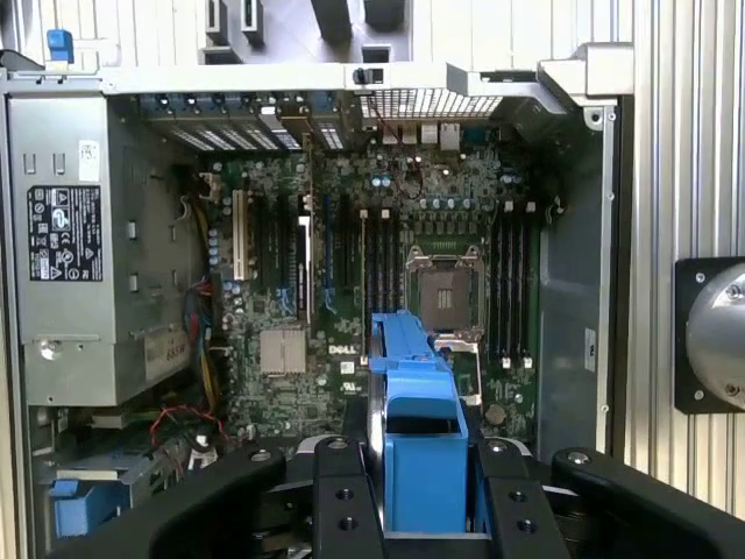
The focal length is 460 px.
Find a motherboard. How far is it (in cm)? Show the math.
Pixel: (363, 216)
Endpoints: (212, 282), (537, 287)
Size in the image = sqrt((537 - 212)^2 + (287 - 282)^2) = 325 px
Real size: about 31.5 cm
Distance from the camera = focal length * real size / size in the image = 460 * 31.5 / 325 = 44.6 cm
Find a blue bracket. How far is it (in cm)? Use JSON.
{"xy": [425, 460], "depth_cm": 11.5}
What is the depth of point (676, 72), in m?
0.45
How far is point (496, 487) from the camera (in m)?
0.10
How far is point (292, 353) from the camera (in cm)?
44.8
